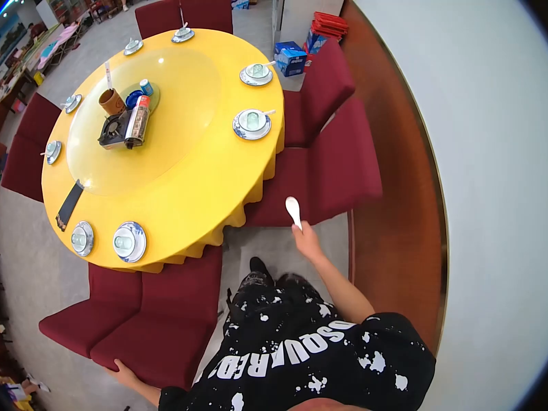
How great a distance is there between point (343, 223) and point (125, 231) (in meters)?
1.476

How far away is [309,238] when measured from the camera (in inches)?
22.90

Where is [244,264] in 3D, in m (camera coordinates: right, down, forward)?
(-0.210, 0.423, 1.454)

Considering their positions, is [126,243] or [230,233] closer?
[126,243]

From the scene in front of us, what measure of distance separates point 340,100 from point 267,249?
1.075 metres

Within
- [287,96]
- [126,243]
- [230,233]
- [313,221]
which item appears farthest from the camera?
[230,233]

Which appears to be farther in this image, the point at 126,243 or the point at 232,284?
the point at 232,284

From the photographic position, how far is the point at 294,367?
21.4cm

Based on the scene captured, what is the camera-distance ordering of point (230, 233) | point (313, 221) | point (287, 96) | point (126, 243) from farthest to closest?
1. point (230, 233)
2. point (287, 96)
3. point (313, 221)
4. point (126, 243)

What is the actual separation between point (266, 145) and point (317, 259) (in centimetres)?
50.5

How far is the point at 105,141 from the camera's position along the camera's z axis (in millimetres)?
689

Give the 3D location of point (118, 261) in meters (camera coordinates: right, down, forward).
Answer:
(-0.619, 0.229, 0.660)

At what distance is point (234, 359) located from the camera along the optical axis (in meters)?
0.263

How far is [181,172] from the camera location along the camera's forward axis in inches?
31.34

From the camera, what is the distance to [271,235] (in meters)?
1.498

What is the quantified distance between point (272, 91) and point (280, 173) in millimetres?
427

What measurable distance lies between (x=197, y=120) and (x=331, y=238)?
4.233ft

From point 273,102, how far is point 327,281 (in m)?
0.769

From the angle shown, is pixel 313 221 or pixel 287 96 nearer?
pixel 313 221

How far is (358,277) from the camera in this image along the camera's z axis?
133.7 cm

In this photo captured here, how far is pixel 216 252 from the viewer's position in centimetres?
99.7

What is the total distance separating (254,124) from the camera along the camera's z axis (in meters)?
0.820

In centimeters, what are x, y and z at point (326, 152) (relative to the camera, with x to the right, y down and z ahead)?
(22.0, -22.2, 85.4)
